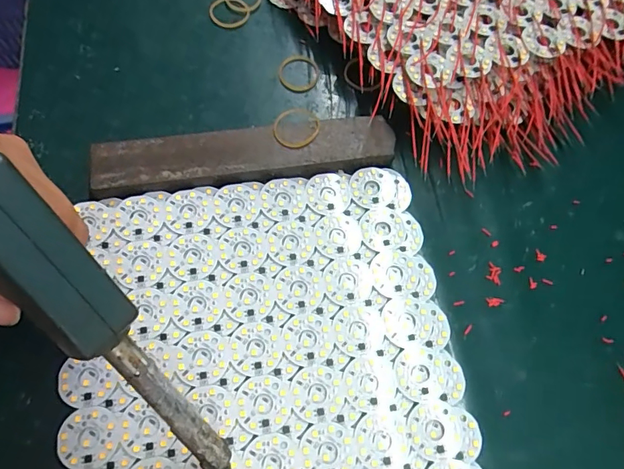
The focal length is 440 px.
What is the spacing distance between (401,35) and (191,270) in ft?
0.704

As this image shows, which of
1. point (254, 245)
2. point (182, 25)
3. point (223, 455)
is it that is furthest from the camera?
point (182, 25)

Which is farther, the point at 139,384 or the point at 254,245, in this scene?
the point at 254,245

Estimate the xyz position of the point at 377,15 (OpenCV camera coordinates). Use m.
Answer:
(0.047, -0.156, 0.318)

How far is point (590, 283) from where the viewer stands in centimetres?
29.6

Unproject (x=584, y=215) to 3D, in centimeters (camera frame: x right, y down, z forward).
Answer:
(19.3, -1.3, 31.4)

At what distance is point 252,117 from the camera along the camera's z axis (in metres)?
0.322

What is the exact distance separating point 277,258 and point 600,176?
9.43 inches

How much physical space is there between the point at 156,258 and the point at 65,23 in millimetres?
211

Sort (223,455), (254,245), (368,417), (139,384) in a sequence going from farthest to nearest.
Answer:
1. (254,245)
2. (368,417)
3. (223,455)
4. (139,384)

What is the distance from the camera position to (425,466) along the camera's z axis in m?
0.244

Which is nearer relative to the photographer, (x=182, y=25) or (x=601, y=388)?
(x=601, y=388)

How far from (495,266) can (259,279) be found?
0.511ft

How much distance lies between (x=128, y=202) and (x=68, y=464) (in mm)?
150

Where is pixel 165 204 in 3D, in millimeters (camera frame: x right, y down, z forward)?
(-95, -19, 287)

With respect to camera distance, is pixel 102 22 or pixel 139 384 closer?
pixel 139 384

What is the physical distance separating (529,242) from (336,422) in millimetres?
179

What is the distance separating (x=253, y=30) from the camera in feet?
1.160

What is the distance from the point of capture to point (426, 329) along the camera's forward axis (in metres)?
0.272

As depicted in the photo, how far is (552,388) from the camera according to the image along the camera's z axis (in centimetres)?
26.7

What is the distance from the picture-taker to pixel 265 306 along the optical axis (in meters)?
0.270

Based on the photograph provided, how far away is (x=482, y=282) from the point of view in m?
0.292

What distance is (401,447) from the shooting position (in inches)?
9.71
